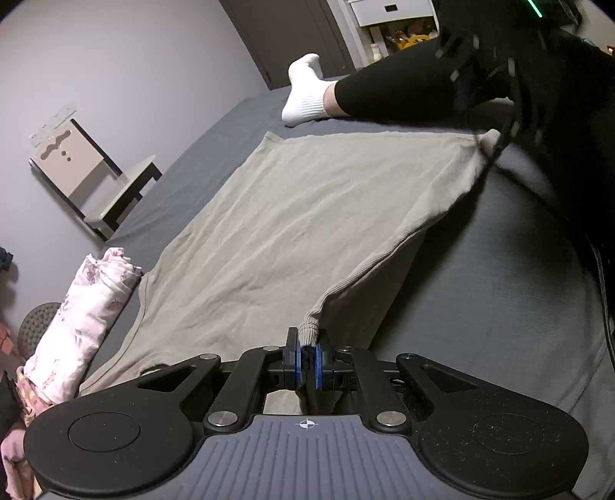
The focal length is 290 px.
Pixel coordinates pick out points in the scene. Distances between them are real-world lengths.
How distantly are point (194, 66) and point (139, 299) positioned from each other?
221.2 cm

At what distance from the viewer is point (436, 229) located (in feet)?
0.781

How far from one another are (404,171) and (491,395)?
0.906 ft

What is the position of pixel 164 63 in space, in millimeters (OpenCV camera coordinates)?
(-1029, -1463, 1490)

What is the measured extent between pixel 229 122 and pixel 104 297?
56.8 centimetres

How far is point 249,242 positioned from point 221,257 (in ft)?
0.121

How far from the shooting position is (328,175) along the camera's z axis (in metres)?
0.339

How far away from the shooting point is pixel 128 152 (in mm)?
1450

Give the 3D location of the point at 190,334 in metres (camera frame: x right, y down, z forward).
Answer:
(-0.116, 0.066, 0.262)

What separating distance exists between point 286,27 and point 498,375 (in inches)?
107.76

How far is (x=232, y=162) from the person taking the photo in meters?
0.482

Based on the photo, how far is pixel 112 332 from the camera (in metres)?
0.323

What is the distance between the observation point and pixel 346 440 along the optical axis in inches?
2.12

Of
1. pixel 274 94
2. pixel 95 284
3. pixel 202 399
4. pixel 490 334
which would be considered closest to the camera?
pixel 202 399

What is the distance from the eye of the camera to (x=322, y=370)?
10.2cm

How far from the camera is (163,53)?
57.34 inches

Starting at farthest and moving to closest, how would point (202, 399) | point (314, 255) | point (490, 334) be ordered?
point (314, 255) → point (490, 334) → point (202, 399)

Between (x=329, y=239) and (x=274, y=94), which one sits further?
(x=274, y=94)

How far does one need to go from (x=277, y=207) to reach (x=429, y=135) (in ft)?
0.704

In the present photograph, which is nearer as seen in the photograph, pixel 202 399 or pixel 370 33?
pixel 202 399

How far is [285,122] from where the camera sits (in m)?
0.522

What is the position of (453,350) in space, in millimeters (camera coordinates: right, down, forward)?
(98, 56, 169)

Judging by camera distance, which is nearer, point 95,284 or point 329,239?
point 329,239
